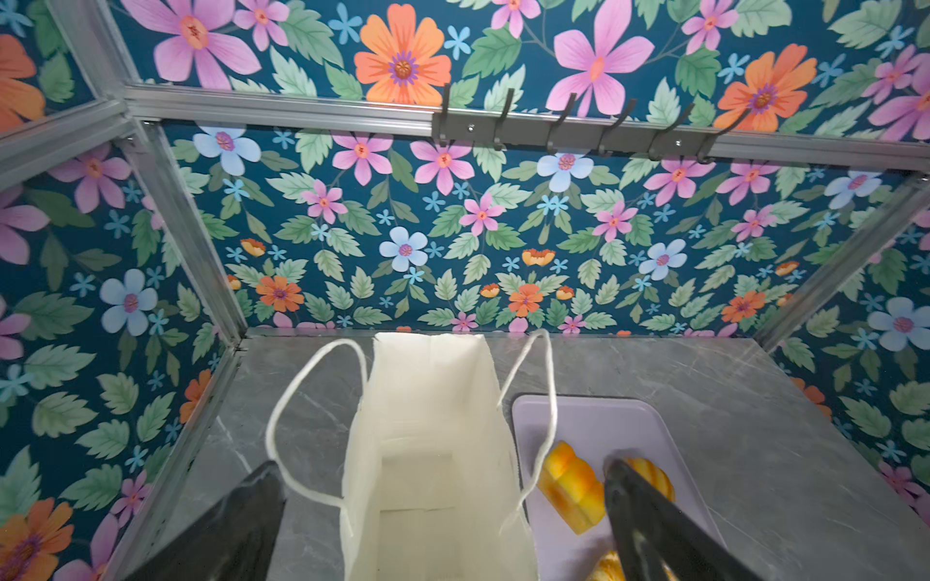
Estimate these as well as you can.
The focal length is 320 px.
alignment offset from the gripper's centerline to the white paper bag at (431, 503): Left 0.025m, then down 0.355m.
